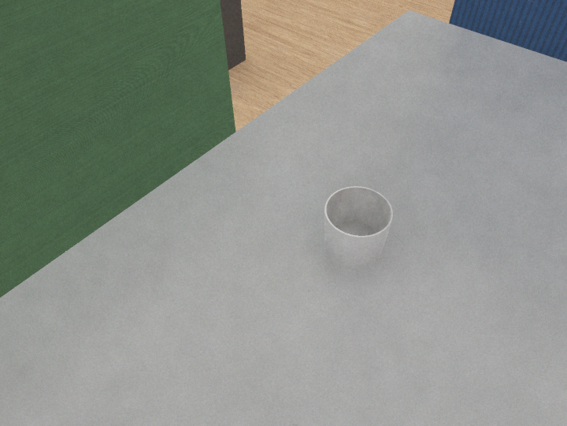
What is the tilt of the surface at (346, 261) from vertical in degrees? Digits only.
4
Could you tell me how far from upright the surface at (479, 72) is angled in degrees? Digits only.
90
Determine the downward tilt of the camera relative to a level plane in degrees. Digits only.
49
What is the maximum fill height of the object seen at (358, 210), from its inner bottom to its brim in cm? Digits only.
3.4
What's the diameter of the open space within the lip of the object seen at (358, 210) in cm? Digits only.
4.2
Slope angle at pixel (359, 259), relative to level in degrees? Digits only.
86
